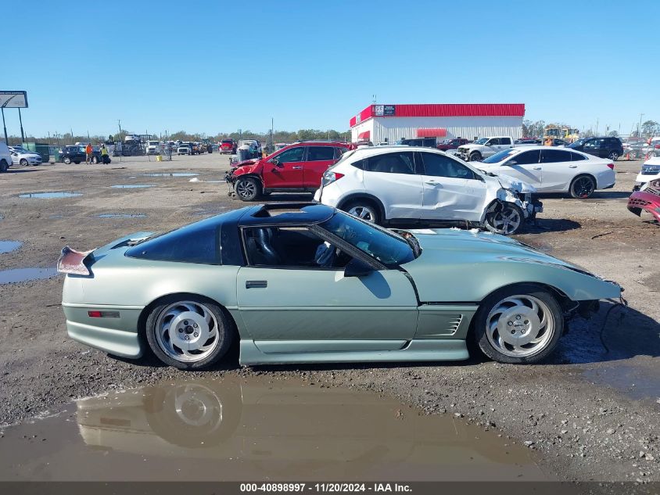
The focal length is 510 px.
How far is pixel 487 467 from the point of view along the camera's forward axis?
299 cm

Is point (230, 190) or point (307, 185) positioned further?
point (230, 190)

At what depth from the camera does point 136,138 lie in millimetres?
70481

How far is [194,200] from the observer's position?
15419mm

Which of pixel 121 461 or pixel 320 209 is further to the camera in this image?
pixel 320 209

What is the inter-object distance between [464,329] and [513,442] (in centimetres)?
103

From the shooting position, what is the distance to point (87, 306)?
13.6 feet

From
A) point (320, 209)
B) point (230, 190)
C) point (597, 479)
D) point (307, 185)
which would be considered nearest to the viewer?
point (597, 479)

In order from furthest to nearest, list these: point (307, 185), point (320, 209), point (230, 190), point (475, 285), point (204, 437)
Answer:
1. point (230, 190)
2. point (307, 185)
3. point (320, 209)
4. point (475, 285)
5. point (204, 437)

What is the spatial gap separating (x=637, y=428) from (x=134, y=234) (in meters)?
4.77

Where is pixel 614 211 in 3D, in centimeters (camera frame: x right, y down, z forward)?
(674, -85, 1212)

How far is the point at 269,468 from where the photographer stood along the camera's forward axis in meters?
3.03

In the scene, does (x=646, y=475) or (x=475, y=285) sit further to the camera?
(x=475, y=285)

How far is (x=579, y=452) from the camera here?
3087mm

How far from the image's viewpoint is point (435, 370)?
4.15 m

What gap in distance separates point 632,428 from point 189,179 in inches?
898

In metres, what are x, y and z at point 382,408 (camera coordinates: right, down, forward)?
(0.37, 1.14, 3.63)

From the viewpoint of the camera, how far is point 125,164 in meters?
42.1

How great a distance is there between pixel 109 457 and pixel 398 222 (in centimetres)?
730

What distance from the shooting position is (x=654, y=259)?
757cm

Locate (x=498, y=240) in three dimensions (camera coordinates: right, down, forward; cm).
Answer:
(166, -7, 504)

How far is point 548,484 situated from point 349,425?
1247mm

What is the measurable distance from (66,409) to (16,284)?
155 inches
